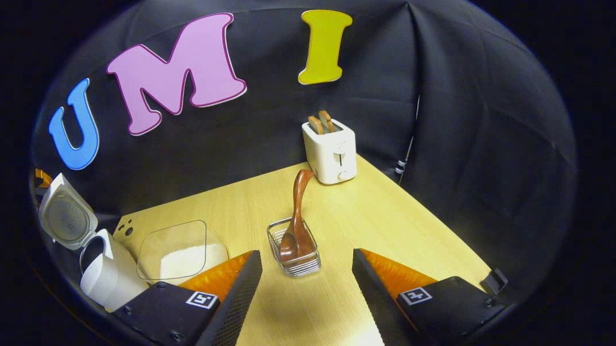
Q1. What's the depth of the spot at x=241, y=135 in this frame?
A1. I'd estimate 53.6 cm.

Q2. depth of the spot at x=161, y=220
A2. Maybe 49.2 cm.

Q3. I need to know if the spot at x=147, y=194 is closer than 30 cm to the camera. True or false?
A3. false

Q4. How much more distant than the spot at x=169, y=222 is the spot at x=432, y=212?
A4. My estimate is 15.3 cm.

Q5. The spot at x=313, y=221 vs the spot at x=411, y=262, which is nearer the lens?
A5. The spot at x=411, y=262 sits closer.

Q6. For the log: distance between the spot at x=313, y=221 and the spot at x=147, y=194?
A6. 62.7 cm or so.

